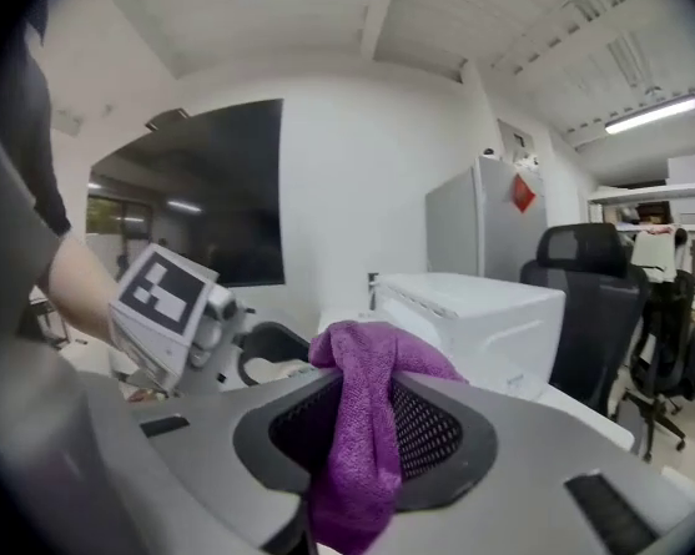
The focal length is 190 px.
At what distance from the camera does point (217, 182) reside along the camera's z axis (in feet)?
1.834

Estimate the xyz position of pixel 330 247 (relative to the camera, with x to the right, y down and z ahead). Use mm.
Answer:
(-111, -186, 1168)

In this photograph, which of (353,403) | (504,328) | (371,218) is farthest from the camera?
(371,218)

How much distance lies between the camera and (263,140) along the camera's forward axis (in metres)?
0.558

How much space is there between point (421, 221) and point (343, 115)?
0.933 metres

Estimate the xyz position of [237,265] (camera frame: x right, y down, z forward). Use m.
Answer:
(-0.383, -0.041, 0.619)

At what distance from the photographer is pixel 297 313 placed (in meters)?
1.187

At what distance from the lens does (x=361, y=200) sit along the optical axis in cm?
114.9

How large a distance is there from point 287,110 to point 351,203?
840 mm

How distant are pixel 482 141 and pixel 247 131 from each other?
1633 millimetres

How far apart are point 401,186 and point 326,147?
0.564 m

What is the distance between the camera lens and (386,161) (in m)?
1.126

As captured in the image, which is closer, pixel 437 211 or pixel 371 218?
pixel 437 211

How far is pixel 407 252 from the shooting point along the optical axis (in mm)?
1209

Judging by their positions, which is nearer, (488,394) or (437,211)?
(488,394)

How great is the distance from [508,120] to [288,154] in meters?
1.770

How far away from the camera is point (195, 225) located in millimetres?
569

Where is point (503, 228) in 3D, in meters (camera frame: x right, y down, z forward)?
(0.679, -0.211, 0.649)

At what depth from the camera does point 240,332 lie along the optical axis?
6.62 inches

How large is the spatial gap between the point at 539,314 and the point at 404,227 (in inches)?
41.07

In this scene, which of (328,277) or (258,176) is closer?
(258,176)

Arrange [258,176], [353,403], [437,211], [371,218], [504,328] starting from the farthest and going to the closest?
[371,218] → [437,211] → [258,176] → [504,328] → [353,403]

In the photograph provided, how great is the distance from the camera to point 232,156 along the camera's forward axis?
55.1 cm
